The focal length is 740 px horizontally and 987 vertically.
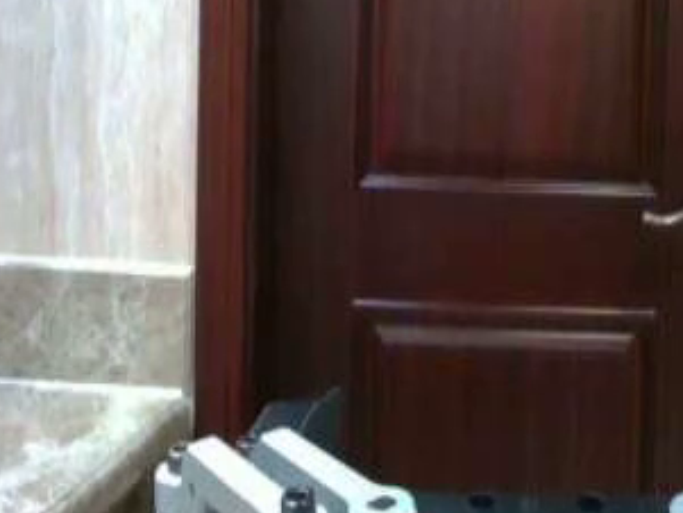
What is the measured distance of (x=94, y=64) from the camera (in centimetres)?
105.8

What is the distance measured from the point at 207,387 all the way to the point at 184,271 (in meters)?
0.118

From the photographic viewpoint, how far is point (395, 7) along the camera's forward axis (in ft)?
3.514

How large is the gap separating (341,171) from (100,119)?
0.324 meters

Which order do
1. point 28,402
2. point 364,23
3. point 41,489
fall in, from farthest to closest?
point 364,23 > point 28,402 > point 41,489

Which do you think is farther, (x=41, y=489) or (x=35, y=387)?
(x=35, y=387)

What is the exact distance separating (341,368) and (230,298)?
0.631 ft

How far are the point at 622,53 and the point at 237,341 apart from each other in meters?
0.620

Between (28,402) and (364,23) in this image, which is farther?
(364,23)

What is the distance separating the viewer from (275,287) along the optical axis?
3.628ft

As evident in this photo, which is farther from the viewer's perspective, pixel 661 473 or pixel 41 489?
pixel 661 473

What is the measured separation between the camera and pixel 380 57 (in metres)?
1.078

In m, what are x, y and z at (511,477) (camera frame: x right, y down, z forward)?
(0.253, 0.244, 1.087)

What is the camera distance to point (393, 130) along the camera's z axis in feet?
3.546

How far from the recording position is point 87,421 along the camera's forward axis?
37.30 inches

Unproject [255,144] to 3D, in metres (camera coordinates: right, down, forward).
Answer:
(-0.108, -0.113, 1.008)

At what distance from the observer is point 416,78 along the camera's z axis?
1072mm

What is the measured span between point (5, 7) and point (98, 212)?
0.799ft

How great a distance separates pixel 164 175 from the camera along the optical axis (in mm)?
1048

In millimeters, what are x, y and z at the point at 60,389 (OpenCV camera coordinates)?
(-351, 124, 1049)

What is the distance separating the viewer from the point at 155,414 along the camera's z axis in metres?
0.973

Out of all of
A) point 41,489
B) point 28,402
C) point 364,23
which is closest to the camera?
point 41,489

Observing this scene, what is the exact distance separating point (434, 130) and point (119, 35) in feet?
1.442
